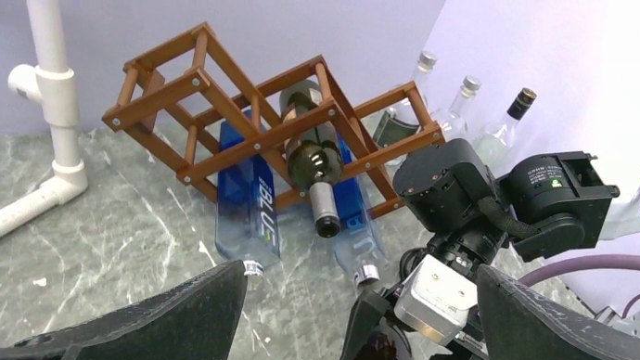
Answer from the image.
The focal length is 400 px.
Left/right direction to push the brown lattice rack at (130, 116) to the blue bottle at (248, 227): right.
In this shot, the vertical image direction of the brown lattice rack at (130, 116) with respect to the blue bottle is up.
